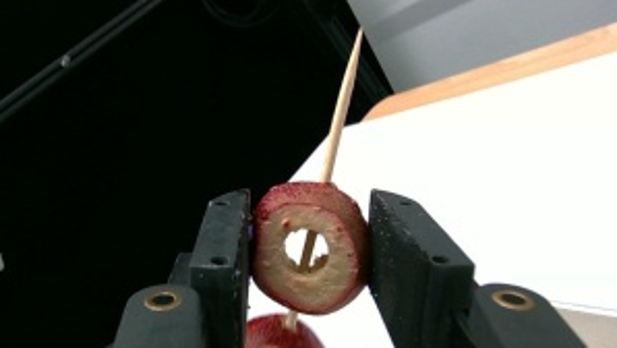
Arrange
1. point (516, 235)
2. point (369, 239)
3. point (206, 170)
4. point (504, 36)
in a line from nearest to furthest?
point (369, 239)
point (516, 235)
point (206, 170)
point (504, 36)

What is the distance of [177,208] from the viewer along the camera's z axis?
1285mm

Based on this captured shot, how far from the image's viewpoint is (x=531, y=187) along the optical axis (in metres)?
0.292

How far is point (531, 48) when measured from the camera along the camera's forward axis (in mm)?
1574

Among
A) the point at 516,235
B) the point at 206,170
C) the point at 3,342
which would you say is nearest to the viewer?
the point at 516,235

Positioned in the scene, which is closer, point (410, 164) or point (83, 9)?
point (410, 164)

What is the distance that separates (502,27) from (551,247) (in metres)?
1.533

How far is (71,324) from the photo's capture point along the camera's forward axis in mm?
1098

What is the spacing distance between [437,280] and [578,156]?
260mm

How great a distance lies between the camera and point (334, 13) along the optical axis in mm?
1538

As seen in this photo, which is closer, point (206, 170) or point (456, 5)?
point (206, 170)

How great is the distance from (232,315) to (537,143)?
30.8cm

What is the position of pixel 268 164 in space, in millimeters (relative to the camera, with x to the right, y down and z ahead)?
(-135, -29, 1474)

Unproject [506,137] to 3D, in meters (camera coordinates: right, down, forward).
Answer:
(0.148, -0.027, 0.354)

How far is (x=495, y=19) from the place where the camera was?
1582 mm

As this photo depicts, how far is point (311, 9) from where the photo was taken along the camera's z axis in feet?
4.867

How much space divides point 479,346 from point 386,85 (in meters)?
1.663

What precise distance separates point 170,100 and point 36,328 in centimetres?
70.6

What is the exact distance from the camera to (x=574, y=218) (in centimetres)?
25.0

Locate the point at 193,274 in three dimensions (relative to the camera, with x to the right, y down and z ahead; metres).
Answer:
(-0.019, 0.016, 0.070)

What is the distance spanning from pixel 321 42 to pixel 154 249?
85.8 centimetres

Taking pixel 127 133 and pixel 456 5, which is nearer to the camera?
pixel 127 133

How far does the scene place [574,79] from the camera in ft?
1.187
